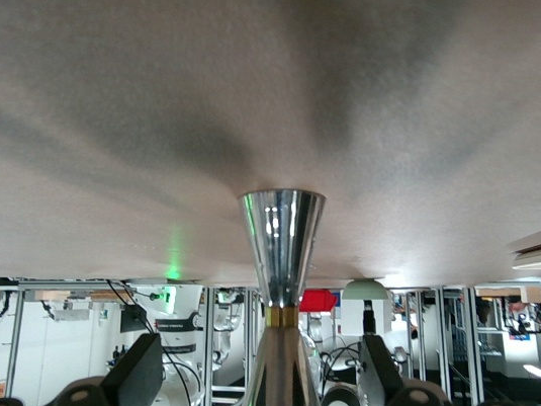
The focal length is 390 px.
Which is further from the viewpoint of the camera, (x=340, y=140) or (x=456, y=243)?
(x=456, y=243)

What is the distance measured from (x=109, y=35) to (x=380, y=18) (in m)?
0.04

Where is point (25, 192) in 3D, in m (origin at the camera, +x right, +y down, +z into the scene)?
(-0.105, -0.004, 0.171)

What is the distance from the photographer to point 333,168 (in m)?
0.14

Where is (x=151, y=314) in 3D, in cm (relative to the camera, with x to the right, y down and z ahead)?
(-36.1, 33.8, 119.2)

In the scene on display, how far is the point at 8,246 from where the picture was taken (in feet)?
1.16

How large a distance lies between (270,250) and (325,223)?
75mm

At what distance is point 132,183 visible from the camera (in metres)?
0.16

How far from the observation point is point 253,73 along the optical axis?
0.257ft

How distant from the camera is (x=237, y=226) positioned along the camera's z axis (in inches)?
9.95

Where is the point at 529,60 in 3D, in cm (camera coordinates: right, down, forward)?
(4.9, -2.7, 7.2)

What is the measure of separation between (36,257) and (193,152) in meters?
0.42

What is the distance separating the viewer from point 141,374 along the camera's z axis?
0.13 m

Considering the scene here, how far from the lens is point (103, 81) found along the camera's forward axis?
82mm

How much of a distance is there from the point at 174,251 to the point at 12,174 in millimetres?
267

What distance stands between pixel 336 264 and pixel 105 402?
487 mm

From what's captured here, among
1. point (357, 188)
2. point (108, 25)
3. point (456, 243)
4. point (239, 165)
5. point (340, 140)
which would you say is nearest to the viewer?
point (108, 25)

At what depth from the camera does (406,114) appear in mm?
95

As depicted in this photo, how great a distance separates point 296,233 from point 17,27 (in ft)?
0.41

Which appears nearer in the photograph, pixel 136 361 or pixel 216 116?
pixel 216 116

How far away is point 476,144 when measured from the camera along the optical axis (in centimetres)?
11.3

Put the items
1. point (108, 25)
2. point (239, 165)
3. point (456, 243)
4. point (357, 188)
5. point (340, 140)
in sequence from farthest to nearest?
1. point (456, 243)
2. point (357, 188)
3. point (239, 165)
4. point (340, 140)
5. point (108, 25)
